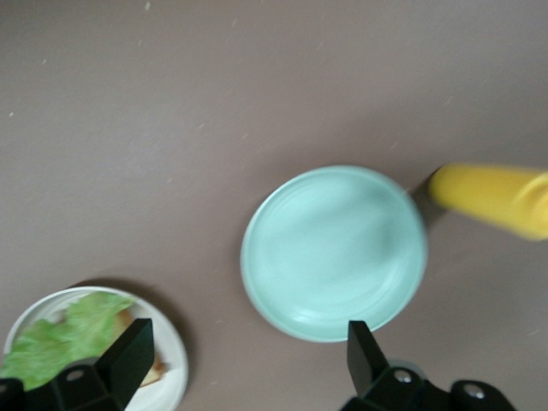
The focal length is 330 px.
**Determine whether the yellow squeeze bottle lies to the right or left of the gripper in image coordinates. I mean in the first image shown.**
right

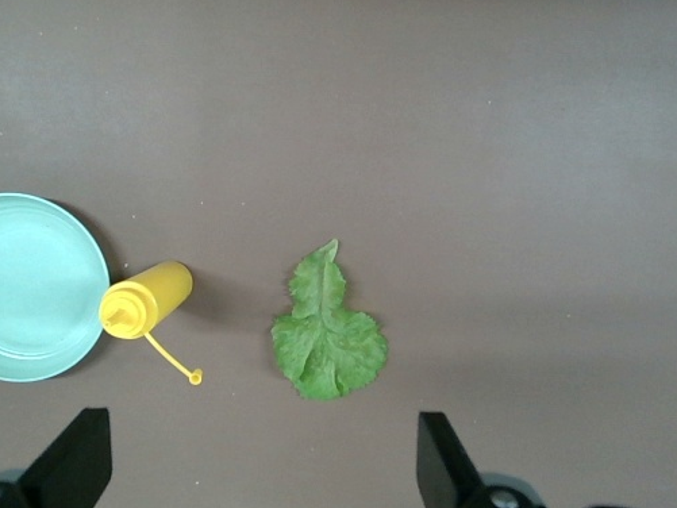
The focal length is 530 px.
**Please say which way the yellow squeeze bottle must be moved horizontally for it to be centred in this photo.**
right

